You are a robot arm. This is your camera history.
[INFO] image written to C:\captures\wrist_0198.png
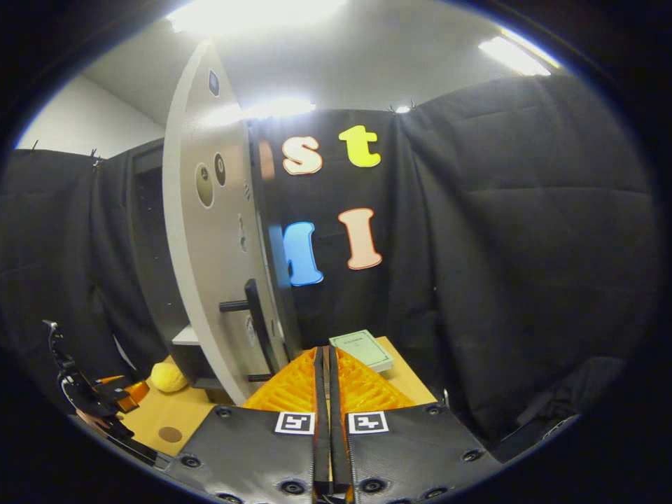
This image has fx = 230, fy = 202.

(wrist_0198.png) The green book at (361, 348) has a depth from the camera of 473 millimetres.
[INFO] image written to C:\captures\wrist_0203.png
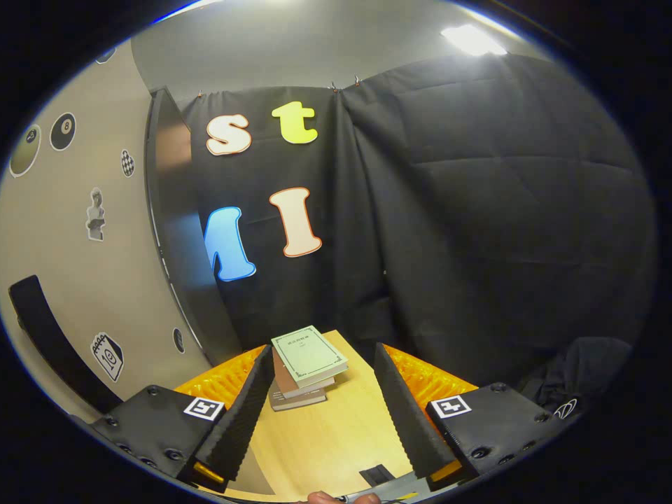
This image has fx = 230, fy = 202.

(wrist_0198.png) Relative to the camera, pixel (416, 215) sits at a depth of 697 millimetres.
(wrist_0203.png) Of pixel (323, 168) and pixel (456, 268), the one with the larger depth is pixel (323, 168).
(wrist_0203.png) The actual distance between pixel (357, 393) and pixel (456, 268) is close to 389 millimetres.
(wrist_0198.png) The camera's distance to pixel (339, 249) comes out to 683 millimetres.
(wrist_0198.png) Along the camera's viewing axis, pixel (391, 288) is 728 millimetres out.
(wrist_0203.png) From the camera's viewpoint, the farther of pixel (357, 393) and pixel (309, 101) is pixel (309, 101).
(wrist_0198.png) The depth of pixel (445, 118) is 510 millimetres.
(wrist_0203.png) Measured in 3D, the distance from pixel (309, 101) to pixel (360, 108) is 179 millimetres.
